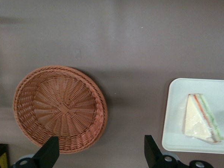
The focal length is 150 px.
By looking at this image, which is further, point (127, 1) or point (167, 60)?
point (167, 60)

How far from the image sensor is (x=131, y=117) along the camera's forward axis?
507 mm

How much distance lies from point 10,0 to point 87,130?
474 mm

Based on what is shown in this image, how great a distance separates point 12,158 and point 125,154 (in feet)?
1.431

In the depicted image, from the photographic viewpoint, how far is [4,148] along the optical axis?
53.0 cm

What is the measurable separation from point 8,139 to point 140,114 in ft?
1.644

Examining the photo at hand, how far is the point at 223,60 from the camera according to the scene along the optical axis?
0.455 metres

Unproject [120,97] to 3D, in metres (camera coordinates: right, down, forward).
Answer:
(0.028, 0.047, 0.493)

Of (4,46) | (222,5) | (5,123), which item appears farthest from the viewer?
(5,123)

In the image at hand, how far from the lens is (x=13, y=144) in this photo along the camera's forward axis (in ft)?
1.793

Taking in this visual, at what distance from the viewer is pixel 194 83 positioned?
1.541 feet

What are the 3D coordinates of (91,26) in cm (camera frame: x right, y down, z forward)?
(-6.3, -17.7, 44.8)

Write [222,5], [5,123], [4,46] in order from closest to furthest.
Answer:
[222,5] → [4,46] → [5,123]

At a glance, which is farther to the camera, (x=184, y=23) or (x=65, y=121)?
(x=65, y=121)

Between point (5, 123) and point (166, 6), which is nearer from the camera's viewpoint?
point (166, 6)

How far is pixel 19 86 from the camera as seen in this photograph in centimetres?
43.5

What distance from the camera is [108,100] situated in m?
0.496

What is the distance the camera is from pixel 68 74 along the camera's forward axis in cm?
45.6

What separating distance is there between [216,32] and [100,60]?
1.201 ft

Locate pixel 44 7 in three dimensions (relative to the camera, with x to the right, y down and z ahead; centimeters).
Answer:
(-20.8, -23.4, 44.0)

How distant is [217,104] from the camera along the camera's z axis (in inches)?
19.01

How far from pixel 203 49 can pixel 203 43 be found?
0.019 m

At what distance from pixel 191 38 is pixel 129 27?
19.2 centimetres
